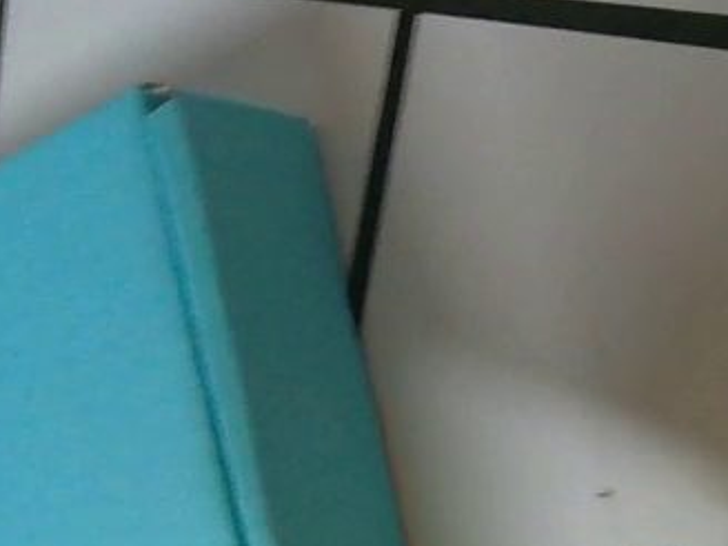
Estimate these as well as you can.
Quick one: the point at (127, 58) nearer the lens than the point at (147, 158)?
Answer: No.
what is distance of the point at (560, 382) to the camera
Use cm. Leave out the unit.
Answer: 11.5
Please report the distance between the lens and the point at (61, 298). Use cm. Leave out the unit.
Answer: 12.8
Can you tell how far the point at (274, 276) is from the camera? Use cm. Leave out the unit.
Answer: 12.1
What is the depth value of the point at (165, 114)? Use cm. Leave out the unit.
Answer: 11.4
